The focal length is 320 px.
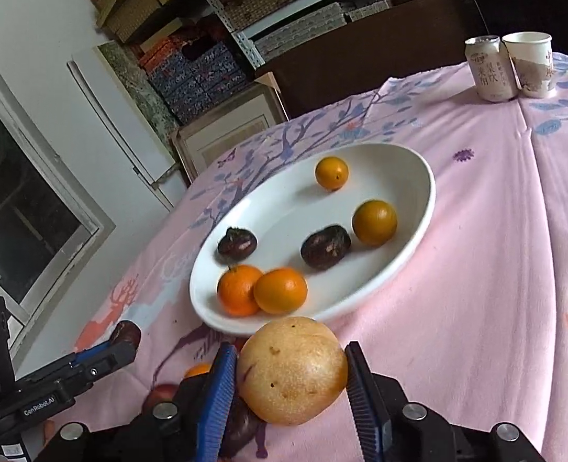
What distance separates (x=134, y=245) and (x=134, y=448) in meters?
1.502

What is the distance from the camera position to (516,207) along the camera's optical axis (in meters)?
0.212

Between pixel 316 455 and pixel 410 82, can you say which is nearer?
pixel 316 455

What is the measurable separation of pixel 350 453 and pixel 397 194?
22.8 centimetres

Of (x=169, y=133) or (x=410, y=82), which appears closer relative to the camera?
(x=410, y=82)

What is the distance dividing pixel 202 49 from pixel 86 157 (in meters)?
0.794

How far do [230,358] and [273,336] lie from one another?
0.061 feet

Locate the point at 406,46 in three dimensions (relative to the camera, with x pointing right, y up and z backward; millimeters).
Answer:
(436, 688, -982)

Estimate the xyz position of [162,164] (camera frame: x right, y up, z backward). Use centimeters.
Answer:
(-64.1, 36.5, -160.7)

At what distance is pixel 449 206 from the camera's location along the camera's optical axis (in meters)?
0.257

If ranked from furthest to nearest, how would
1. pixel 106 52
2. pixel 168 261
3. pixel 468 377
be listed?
pixel 106 52
pixel 168 261
pixel 468 377

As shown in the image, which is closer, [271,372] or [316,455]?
[271,372]

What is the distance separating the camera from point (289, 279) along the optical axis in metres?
0.239

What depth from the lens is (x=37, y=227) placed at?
1.136m

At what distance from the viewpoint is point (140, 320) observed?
39.1 centimetres

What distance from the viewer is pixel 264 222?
1.282ft

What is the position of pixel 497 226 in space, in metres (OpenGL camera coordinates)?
(0.164, 0.008, -0.211)

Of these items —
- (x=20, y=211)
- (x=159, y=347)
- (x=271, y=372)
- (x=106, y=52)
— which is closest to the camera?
(x=271, y=372)

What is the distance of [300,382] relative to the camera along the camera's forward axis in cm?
10.4

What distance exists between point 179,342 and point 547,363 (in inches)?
12.77

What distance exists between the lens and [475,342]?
0.513ft

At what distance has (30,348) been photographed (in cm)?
88.6

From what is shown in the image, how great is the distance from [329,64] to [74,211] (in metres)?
1.279
